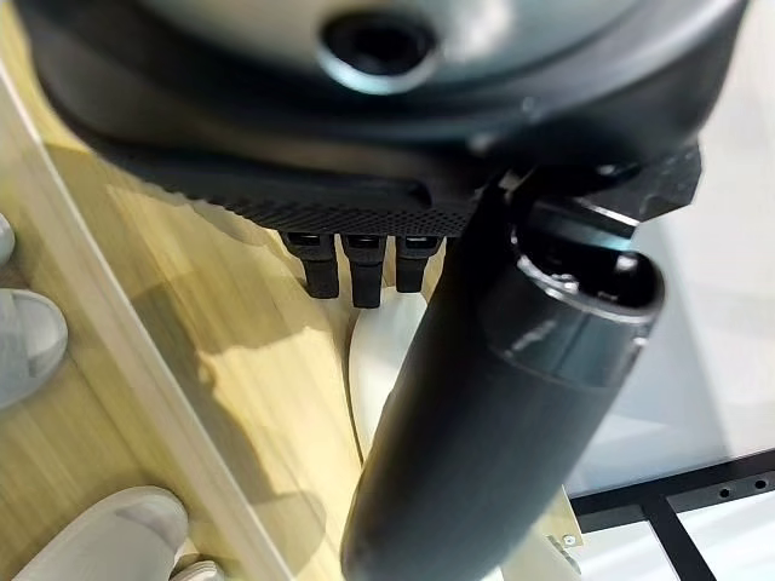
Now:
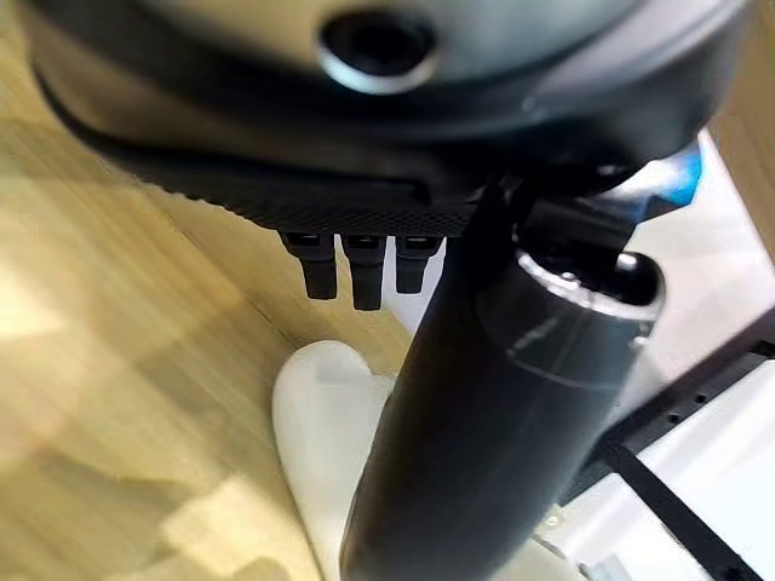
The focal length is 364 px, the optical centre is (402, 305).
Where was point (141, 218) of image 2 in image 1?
hidden
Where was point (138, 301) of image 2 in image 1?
hidden
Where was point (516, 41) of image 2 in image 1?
on the gripper
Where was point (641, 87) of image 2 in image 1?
on the gripper
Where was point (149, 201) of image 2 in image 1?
hidden
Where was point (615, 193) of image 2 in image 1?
moved
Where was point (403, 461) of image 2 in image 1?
on the gripper
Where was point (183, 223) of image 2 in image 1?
hidden
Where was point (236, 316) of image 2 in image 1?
hidden
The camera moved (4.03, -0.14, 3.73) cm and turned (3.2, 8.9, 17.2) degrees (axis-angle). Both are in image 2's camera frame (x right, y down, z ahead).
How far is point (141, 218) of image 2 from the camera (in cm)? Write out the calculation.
In image 1: hidden, so can't triangulate
Depth by eye ≈ 23.7 cm
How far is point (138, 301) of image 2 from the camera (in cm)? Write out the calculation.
In image 1: hidden, so can't triangulate
Depth by eye ≈ 19.2 cm
